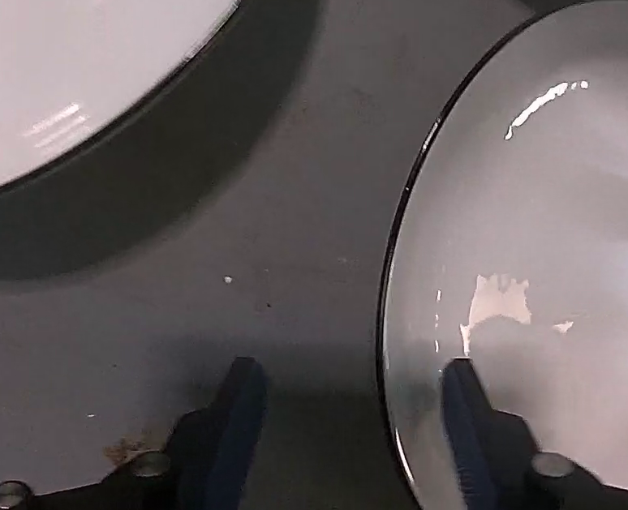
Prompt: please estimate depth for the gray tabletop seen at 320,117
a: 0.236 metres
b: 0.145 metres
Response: b: 0.145 metres

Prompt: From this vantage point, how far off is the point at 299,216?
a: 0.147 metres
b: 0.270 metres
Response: a: 0.147 metres

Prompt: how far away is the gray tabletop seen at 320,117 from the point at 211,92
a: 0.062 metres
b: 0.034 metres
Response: b: 0.034 metres

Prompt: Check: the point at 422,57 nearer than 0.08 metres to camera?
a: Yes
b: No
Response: b: No

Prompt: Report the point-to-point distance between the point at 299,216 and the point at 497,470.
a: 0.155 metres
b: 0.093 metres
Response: b: 0.093 metres

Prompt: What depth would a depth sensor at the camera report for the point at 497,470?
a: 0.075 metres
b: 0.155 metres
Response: a: 0.075 metres

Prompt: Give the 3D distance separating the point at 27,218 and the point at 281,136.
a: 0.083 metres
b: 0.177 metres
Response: a: 0.083 metres

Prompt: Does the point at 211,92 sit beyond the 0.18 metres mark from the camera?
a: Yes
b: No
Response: b: No

